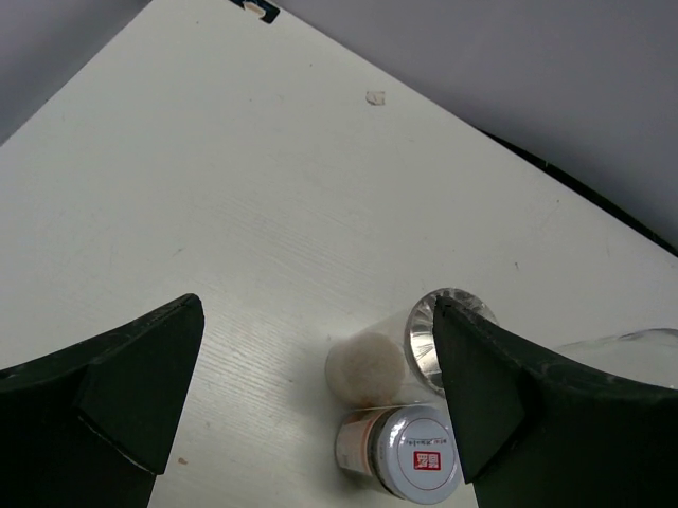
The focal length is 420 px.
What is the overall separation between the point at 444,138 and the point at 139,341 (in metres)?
0.503

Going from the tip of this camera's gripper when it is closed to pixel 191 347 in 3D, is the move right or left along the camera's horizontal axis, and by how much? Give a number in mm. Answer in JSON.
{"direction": "left", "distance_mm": 41}

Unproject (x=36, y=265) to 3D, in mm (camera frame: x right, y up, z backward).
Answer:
(-229, -6, -320)

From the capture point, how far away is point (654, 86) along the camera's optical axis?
0.480 m

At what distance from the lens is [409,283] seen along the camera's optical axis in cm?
43.3

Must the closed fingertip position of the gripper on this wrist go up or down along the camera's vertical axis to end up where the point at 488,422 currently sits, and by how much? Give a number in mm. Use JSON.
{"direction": "down", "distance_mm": 21}

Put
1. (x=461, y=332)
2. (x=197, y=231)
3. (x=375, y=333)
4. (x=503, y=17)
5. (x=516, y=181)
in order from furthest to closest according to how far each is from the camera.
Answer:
(x=516, y=181), (x=503, y=17), (x=197, y=231), (x=375, y=333), (x=461, y=332)

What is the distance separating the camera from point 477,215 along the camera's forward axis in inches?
19.81

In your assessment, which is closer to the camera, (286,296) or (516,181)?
(286,296)

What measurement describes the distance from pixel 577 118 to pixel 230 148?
17.72 inches

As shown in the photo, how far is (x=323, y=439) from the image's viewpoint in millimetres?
348

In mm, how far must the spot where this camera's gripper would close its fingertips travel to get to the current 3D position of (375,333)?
154

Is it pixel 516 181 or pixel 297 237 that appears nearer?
pixel 297 237

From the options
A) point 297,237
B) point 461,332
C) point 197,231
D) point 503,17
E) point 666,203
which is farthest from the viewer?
point 666,203

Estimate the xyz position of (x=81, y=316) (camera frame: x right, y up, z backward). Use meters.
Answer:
(-0.193, -0.046, -0.318)

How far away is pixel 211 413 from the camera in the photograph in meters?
0.325

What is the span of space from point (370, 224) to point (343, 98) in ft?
0.542

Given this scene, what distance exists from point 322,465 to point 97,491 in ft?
0.937

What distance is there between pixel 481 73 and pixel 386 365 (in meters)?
0.430

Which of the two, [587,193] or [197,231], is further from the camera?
[587,193]

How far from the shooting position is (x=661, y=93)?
484mm

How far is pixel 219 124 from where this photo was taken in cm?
42.3

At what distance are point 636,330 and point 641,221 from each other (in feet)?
0.706

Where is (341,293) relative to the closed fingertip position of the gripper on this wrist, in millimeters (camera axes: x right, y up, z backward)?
(16, -18, -253)

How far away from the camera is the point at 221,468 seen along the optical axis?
0.314m

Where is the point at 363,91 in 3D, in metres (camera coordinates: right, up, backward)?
(0.040, 0.205, -0.511)

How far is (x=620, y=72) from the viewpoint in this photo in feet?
1.567
